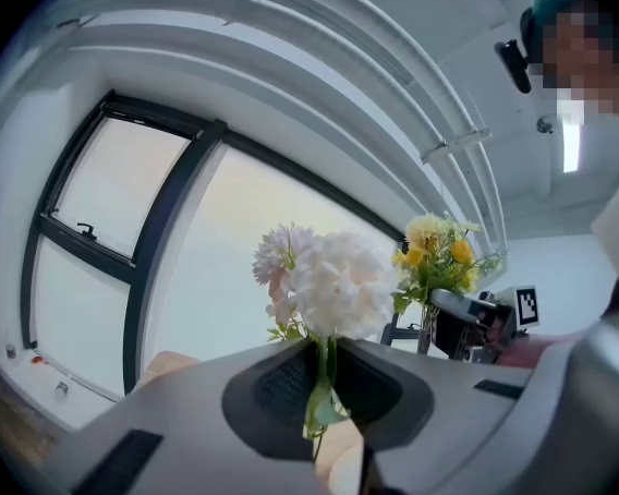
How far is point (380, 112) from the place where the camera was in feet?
2.190

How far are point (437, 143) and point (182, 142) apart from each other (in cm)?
137.2

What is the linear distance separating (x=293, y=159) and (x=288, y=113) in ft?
0.988

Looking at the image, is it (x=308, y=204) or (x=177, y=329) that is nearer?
(x=177, y=329)

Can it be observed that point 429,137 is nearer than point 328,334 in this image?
No

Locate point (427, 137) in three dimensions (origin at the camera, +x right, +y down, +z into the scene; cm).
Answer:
(61.5, -59.2, 66.2)

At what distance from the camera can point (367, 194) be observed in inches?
40.05

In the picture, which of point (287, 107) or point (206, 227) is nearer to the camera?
point (287, 107)

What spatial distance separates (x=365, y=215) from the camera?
3.849 ft

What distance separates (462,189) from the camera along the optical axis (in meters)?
0.830

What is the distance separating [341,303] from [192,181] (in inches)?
37.28

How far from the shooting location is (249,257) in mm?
864

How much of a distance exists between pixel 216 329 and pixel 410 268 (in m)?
0.928

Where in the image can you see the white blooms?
(336,280)

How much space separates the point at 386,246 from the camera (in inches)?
52.58

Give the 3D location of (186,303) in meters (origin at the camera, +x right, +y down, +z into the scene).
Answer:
(-0.623, 0.276, 0.705)

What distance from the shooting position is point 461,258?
183 millimetres

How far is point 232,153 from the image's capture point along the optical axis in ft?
2.812
